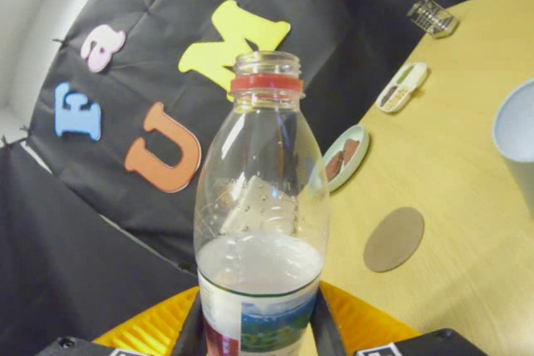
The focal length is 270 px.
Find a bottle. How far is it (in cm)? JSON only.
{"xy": [262, 215], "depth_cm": 9.5}
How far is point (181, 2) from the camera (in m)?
0.827
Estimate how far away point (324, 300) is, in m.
0.114
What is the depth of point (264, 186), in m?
0.095
